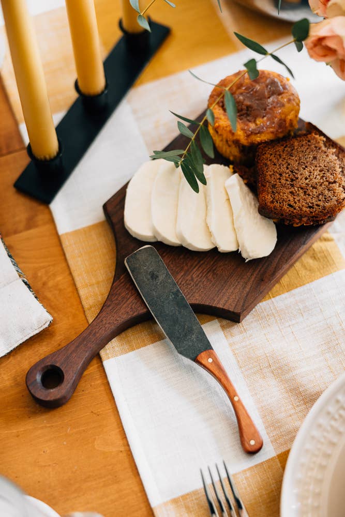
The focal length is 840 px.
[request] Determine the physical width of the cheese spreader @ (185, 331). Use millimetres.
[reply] 29 millimetres
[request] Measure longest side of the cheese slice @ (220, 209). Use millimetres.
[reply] 77 millimetres
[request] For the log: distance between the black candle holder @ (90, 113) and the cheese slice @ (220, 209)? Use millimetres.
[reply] 185 millimetres
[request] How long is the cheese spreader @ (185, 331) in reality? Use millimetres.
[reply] 195 millimetres
